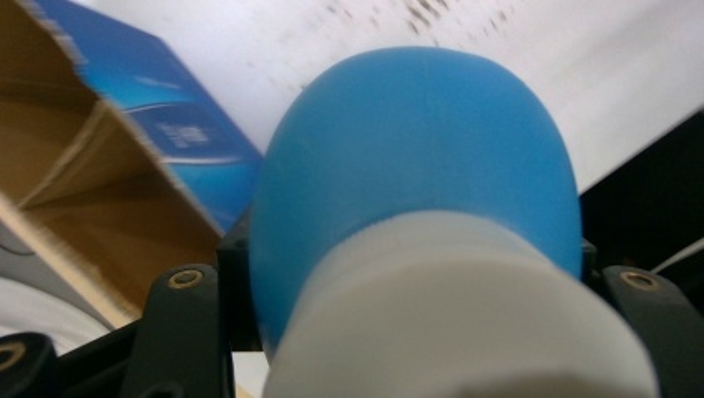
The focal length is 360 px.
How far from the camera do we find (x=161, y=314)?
7.3cm

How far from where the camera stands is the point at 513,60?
0.337 meters

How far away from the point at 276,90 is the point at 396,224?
31.7 centimetres

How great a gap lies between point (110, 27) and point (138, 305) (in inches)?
8.14

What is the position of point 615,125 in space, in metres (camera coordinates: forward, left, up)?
(0.344, -0.253, 0.072)

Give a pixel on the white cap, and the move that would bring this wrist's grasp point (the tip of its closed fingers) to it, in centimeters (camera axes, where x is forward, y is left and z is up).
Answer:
(464,315), offset (-6.1, -0.6, -1.5)

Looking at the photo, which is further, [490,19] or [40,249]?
[490,19]

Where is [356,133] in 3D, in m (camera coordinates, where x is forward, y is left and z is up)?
(0.080, -0.001, 0.015)

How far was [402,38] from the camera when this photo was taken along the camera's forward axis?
13.31 inches

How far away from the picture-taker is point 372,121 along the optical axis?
0.263 ft

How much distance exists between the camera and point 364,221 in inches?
2.94

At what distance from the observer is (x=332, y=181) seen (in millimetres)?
79

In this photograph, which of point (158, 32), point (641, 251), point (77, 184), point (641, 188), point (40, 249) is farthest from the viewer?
point (641, 251)

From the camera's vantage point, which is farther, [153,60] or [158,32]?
[158,32]

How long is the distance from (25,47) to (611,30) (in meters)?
0.486

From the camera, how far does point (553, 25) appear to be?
32.8 cm

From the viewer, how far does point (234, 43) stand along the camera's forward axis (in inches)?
13.74
